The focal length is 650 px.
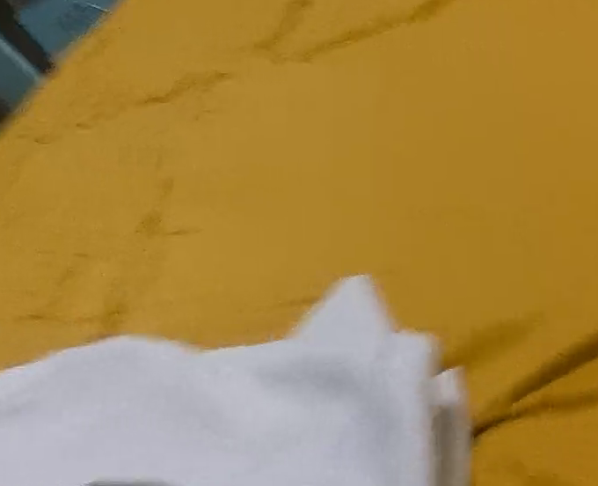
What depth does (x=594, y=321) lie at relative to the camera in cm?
20.3

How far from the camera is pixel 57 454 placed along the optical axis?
260 millimetres

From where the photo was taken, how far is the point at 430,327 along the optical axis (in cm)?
23.8

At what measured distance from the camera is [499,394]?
20.1 cm

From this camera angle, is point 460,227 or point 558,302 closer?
point 558,302

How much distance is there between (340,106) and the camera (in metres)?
0.400

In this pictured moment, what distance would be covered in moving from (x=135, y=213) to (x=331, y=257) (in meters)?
0.176

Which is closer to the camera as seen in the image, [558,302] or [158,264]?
[558,302]

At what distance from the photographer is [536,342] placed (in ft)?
0.689

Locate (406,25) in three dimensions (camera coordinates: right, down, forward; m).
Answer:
(0.079, -0.154, 0.447)

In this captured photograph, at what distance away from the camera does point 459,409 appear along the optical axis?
196mm

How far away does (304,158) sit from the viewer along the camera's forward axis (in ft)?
1.221

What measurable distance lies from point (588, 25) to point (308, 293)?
22.8 cm

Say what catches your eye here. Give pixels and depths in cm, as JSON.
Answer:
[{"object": "folded white shirt", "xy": [203, 407], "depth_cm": 24.3}, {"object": "mustard bedspread", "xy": [467, 106], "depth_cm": 33.4}]

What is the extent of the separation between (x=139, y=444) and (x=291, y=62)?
0.334m

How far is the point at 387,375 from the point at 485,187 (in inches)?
4.80

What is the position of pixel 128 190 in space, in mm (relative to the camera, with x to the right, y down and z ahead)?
(-118, -38, 453)

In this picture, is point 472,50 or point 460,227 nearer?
point 460,227
